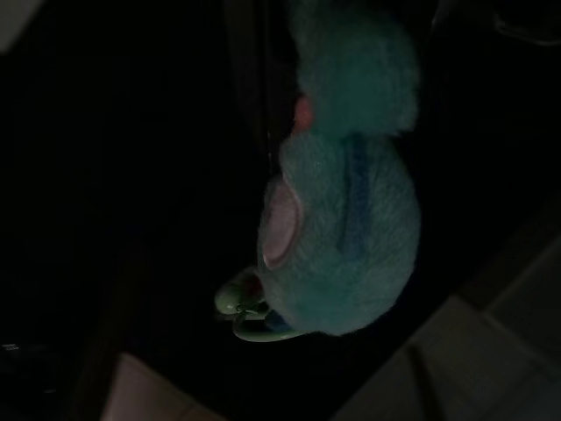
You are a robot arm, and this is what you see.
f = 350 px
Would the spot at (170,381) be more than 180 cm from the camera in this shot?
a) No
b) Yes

a) No

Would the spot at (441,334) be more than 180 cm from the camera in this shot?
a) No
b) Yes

a) No

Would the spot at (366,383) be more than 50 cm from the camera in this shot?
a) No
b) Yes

b) Yes

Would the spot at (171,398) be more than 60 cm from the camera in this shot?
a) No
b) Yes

b) Yes

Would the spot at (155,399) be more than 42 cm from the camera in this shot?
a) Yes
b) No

a) Yes

